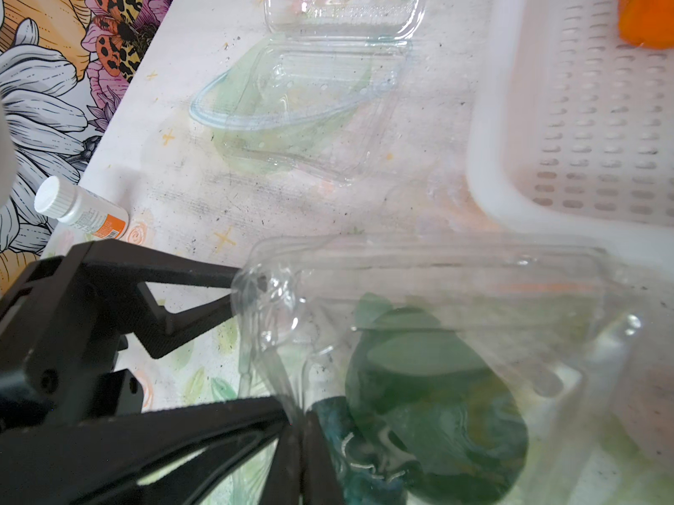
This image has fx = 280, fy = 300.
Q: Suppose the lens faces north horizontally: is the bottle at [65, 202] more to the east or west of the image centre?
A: west
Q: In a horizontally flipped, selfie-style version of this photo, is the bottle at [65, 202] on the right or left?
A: right
